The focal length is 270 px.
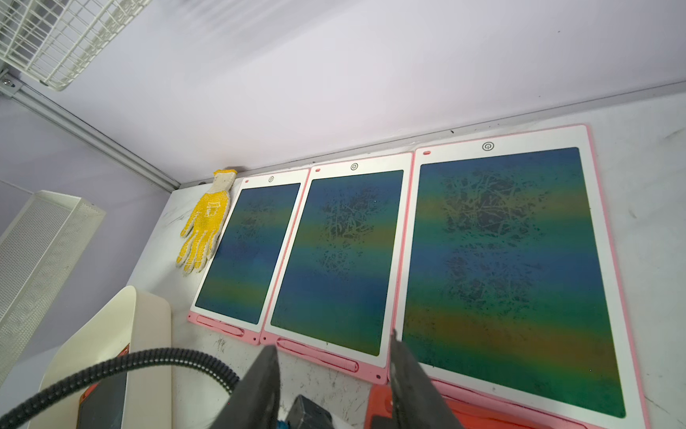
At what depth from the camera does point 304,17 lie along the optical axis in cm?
31.6

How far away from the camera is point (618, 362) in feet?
0.740

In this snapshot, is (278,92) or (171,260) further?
(171,260)

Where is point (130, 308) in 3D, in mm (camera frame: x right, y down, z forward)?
(-417, 172, 506)

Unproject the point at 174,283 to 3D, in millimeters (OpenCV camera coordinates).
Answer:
(-355, 135, 546)

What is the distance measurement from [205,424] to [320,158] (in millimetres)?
429

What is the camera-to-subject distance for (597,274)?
0.832ft

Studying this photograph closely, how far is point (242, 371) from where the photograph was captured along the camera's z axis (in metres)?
0.379

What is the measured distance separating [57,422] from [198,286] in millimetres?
318

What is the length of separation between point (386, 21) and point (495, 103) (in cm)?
17.9

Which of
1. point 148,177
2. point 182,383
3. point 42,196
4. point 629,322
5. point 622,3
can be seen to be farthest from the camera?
point 148,177

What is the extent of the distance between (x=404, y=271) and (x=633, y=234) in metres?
0.211

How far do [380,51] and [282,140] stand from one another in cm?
25.5

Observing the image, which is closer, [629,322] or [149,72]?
[629,322]

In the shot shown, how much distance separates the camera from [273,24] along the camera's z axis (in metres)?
0.330

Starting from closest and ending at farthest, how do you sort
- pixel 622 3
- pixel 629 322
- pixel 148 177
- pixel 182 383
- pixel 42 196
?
1. pixel 629 322
2. pixel 622 3
3. pixel 182 383
4. pixel 42 196
5. pixel 148 177

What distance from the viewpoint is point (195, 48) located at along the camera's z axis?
380mm

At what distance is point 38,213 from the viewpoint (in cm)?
51.1

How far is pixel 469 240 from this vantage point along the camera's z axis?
0.316 metres

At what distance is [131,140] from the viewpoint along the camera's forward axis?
0.638 metres

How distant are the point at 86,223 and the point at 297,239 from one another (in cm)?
44.5

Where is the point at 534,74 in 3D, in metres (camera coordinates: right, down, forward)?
(0.228, -0.156, 0.325)
